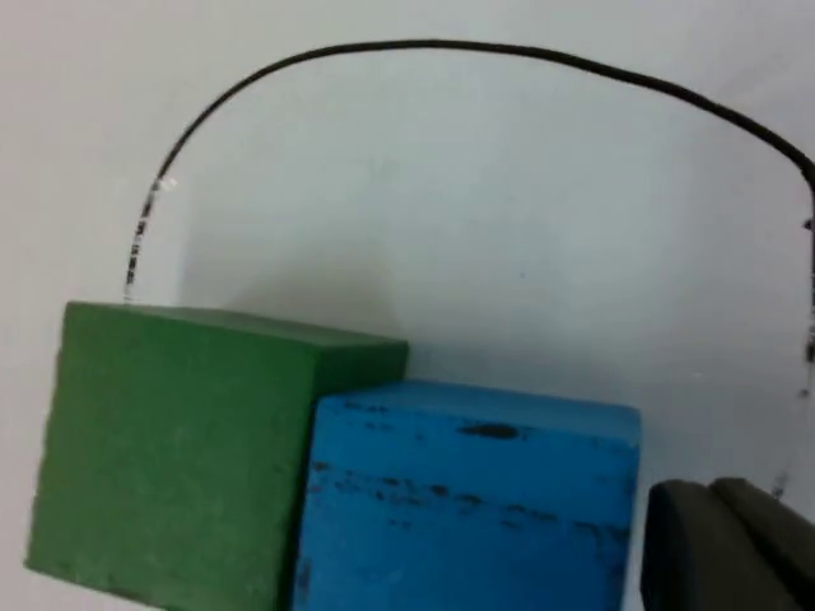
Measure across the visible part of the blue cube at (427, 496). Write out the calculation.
True size ≈ 5.0 cm
Edges: (306, 496), (633, 496)
Apparent size = 633 - 306 = 327 px
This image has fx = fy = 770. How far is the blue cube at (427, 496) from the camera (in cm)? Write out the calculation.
Distance from the camera = focal length · true size / apparent size = 770 · 5.0 / 327 = 11.8 cm
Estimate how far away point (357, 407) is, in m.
0.12
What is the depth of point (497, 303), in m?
0.17
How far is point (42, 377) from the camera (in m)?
0.20
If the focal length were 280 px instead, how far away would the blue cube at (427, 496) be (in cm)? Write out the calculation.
Distance from the camera = focal length · true size / apparent size = 280 · 5.0 / 327 = 4.3 cm
